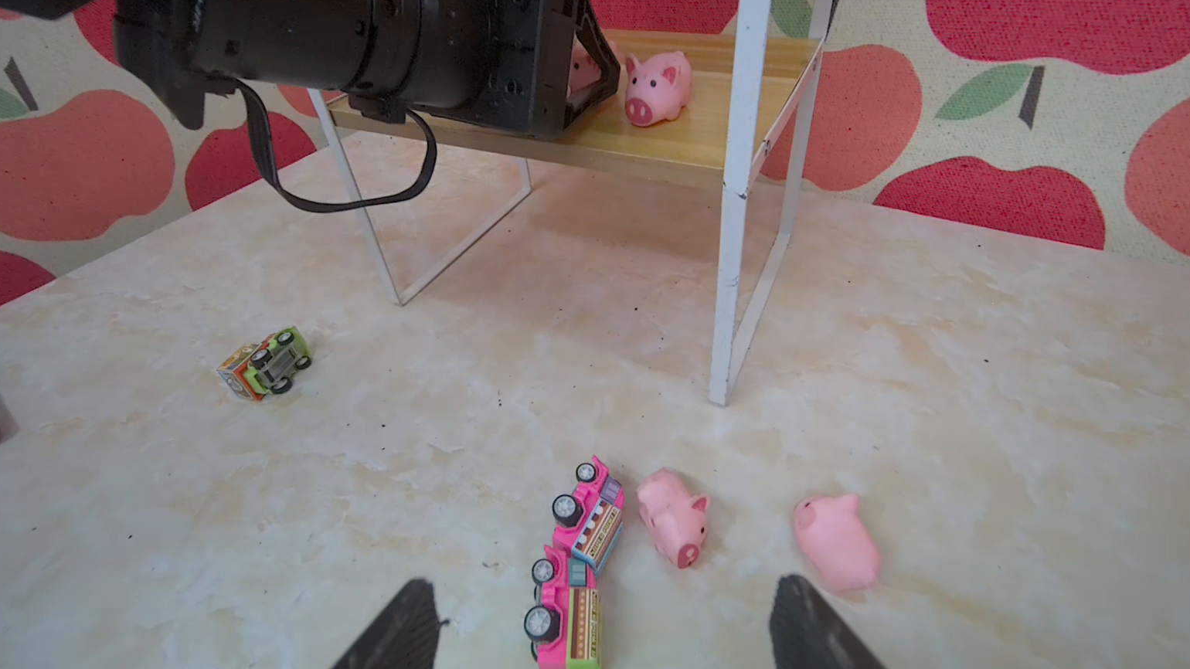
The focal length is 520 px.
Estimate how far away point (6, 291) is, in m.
0.550
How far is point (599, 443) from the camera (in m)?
0.336
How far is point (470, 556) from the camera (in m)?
0.287
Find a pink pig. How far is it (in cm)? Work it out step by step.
Position in the image: (660, 80)
Edge pixels: (627, 89), (691, 89)
Span in pixels = 691 - 627 = 64 px
Real span ≈ 3.5 cm
Distance = focal length * real span / span in pixels = 520 * 3.5 / 64 = 28.4 cm
